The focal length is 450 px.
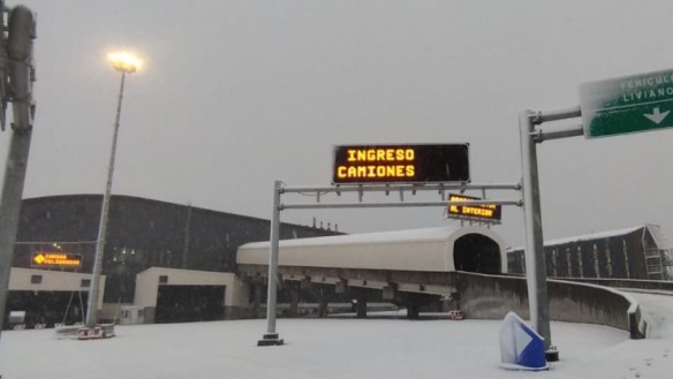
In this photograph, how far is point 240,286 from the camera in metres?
42.8

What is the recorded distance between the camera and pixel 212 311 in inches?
1611

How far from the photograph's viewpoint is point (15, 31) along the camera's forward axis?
819 cm

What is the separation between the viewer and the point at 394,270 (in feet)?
90.9

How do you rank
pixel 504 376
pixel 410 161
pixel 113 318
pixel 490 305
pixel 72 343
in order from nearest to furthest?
pixel 504 376 → pixel 410 161 → pixel 72 343 → pixel 490 305 → pixel 113 318

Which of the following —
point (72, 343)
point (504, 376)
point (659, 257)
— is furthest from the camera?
point (659, 257)

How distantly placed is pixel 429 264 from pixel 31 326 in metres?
27.4

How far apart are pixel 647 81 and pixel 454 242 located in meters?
18.5

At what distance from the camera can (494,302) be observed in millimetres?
22095

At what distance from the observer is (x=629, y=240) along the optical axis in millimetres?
31397

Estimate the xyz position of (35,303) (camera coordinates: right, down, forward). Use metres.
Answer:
(-20.10, 7.88, 34.80)

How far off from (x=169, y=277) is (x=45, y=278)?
7742 mm

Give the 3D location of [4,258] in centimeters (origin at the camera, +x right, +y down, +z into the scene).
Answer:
(-509, 110, 807)

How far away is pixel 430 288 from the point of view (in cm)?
2604

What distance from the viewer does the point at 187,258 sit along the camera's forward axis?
41777mm

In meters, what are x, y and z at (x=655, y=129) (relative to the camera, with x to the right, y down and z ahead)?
(6.70, -1.27, 8.61)

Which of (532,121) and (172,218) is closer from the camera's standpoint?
(532,121)

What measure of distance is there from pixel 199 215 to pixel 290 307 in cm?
1161

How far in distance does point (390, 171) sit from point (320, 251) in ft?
65.1

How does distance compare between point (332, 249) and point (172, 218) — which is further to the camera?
point (172, 218)

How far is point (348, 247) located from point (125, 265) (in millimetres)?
18527

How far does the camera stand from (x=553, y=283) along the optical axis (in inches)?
715
